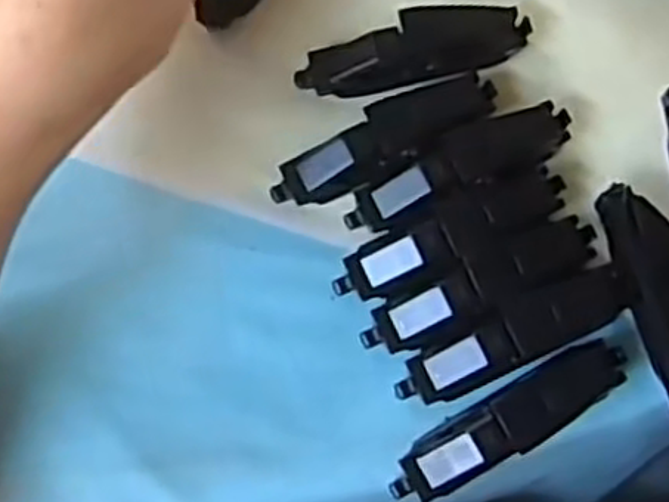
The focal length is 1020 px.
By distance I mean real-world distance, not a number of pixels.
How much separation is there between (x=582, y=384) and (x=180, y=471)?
0.128 metres

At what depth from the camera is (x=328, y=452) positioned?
0.328 metres

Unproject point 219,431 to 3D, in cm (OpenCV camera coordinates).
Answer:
(-3.6, 5.7, 32.7)

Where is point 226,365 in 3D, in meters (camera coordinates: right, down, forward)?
(-0.035, 0.037, 0.332)

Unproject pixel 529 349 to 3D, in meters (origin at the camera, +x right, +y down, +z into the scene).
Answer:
(0.060, 0.030, 0.313)

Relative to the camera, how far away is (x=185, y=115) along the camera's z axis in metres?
0.353

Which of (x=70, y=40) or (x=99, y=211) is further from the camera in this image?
(x=99, y=211)

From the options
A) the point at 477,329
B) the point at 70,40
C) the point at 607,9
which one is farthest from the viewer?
the point at 607,9

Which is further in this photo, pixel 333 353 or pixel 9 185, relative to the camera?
pixel 333 353

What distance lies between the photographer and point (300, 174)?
0.342 meters

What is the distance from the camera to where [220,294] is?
1.109 feet

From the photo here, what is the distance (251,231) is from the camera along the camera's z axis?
0.343 m

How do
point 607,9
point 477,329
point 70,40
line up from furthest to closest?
point 607,9, point 477,329, point 70,40

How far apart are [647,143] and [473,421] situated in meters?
0.117

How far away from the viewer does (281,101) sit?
0.354m

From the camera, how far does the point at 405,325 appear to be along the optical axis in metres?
0.326

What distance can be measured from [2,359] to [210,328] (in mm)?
65

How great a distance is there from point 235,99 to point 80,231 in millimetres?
69

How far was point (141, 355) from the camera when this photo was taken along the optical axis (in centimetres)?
33.1

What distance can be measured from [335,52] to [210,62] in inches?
1.77

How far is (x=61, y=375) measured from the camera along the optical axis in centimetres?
32.7

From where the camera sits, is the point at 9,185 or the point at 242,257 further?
the point at 242,257

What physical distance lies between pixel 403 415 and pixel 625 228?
94mm
